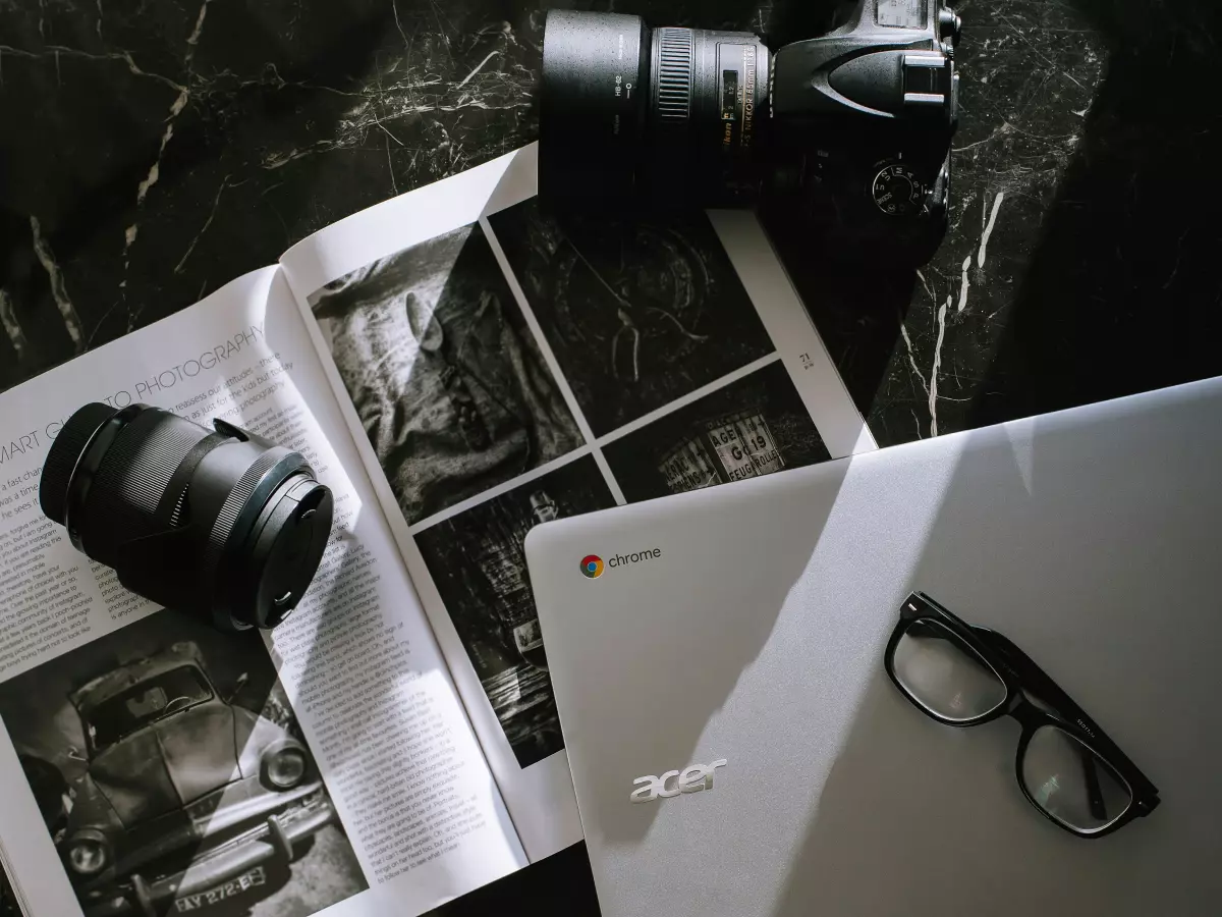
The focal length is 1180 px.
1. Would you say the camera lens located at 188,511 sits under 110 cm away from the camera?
yes
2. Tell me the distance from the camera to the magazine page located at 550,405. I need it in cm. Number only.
54.6
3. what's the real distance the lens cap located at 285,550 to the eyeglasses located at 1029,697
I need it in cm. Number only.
31.6
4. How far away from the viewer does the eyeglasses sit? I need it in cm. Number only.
47.6
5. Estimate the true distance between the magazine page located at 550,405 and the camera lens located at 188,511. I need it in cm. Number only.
16.5
